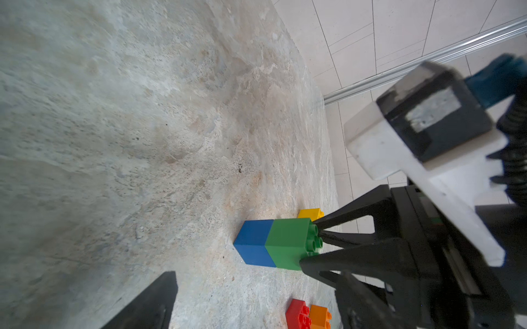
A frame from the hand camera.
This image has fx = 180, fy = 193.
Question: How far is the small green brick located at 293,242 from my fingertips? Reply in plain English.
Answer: The distance separating the small green brick located at 293,242 from the fingertips is 71 mm.

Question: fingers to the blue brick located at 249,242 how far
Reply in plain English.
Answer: The distance from the fingertips to the blue brick located at 249,242 is 81 mm.

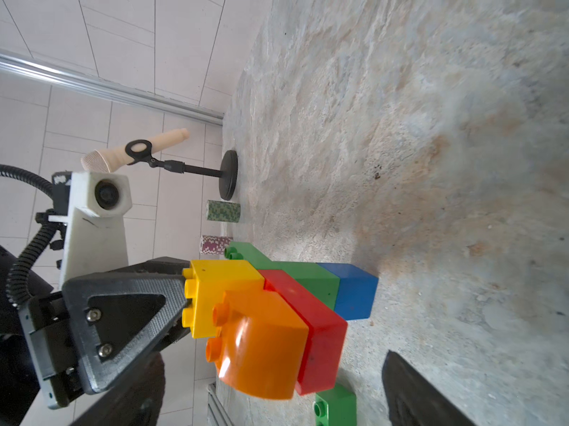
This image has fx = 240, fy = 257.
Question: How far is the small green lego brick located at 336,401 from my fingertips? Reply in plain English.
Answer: The distance separating the small green lego brick located at 336,401 from the fingertips is 134 mm.

